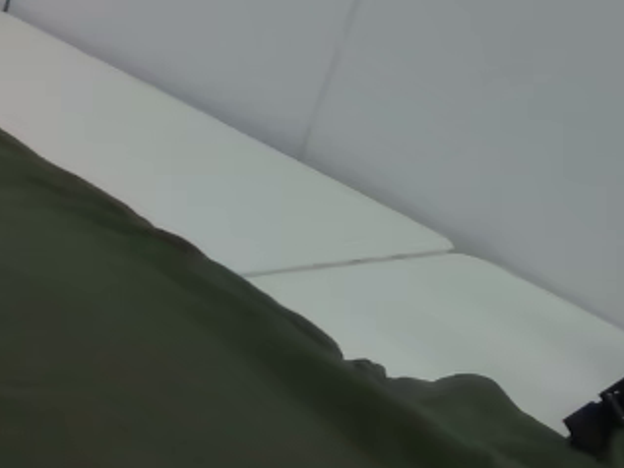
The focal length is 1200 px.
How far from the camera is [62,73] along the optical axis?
1029 millimetres

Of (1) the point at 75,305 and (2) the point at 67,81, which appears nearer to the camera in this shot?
(1) the point at 75,305

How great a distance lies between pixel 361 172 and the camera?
102.3cm

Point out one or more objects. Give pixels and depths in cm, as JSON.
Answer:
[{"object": "shirt", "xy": [12, 360], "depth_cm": 48.8}]

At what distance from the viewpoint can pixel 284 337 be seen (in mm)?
605

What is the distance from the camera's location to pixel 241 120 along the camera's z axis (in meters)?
1.085

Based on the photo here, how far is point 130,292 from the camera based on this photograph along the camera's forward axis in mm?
600

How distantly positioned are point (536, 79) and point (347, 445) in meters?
0.489

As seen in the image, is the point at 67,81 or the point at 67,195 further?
the point at 67,81

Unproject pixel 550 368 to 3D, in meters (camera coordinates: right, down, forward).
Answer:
(0.147, 0.083, 0.747)

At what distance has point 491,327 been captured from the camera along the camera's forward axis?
78.6 cm

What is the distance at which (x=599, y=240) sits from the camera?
2.988 feet

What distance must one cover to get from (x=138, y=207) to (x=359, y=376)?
234 millimetres

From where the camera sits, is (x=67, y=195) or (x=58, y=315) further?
(x=67, y=195)

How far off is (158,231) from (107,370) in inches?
7.40

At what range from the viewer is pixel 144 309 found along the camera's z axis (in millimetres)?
588

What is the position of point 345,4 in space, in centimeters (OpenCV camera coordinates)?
(2.9, -19.8, 102.3)

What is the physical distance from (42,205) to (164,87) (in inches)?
18.39
